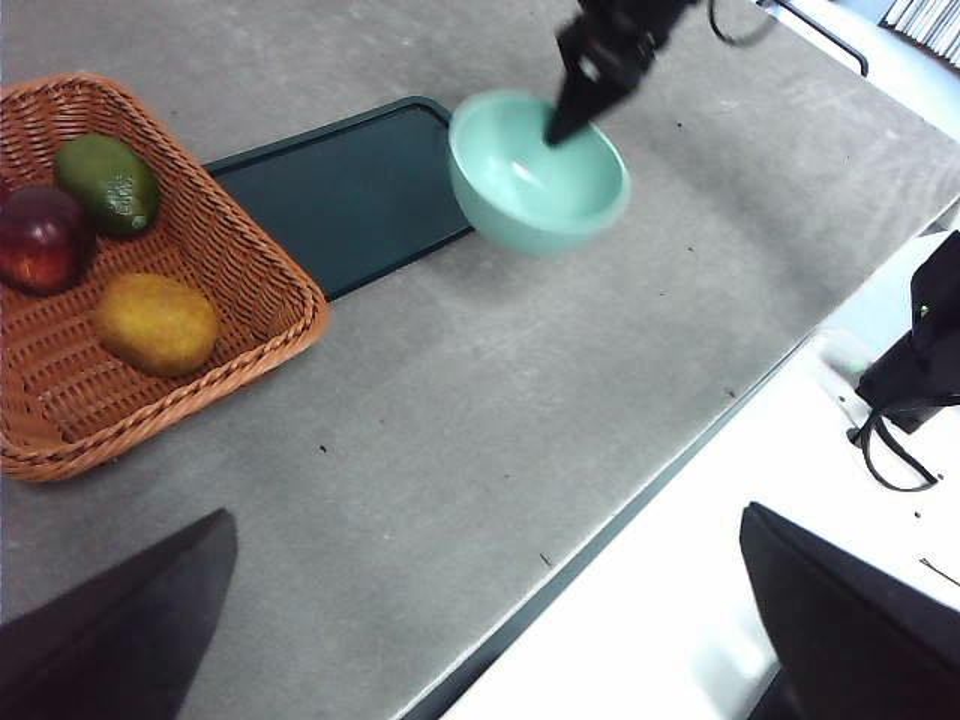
<question>If the camera were level and pointing due north, would the green avocado be toward the east or west?</question>
<answer>west</answer>
<question>If the photo were rotated 360 degrees, which side would the orange-brown fruit end up on, right or left?</question>
<answer>left</answer>
<question>If a marble started at the orange-brown fruit and rolled straight toward the right edge of the photo, would it cross the photo's centre line?</question>
<answer>yes</answer>
